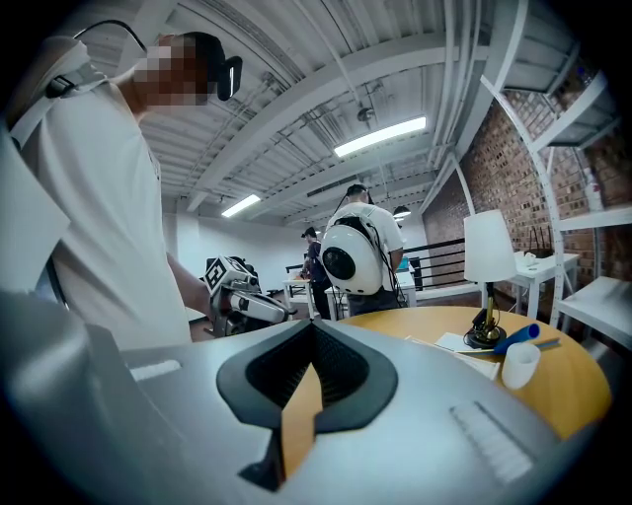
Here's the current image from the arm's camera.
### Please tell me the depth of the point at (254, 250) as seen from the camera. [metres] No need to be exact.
Estimated at 4.51 metres.

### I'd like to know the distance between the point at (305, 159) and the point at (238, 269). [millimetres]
About 3213 millimetres.

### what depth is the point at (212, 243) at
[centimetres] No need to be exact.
Maybe 368 centimetres.

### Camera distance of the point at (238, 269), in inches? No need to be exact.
12 inches.

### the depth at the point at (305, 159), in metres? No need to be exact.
That's 2.85 metres.

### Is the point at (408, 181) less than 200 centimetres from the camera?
No

